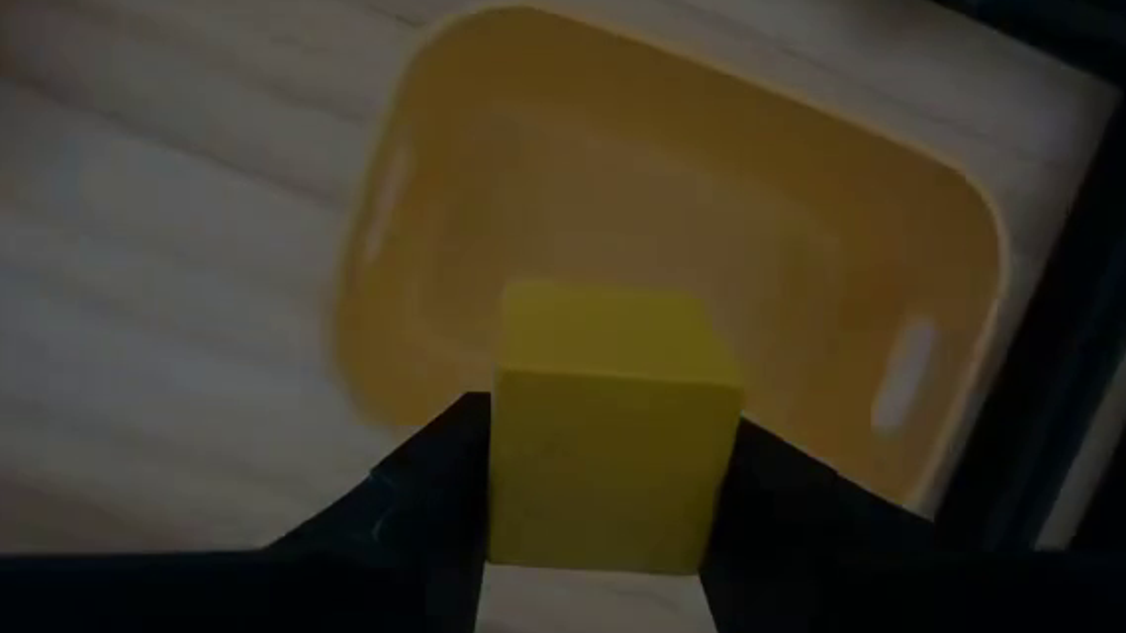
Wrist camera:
the depth at the yellow bin at (590, 161) (millimetres)? Return JSON. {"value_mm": 202}
the depth at the yellow block at (616, 402) (millimetres)? Return JSON. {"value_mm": 78}
Would a 20 mm slot accommodate the yellow block at (616, 402) widthwise? Return JSON. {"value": false}
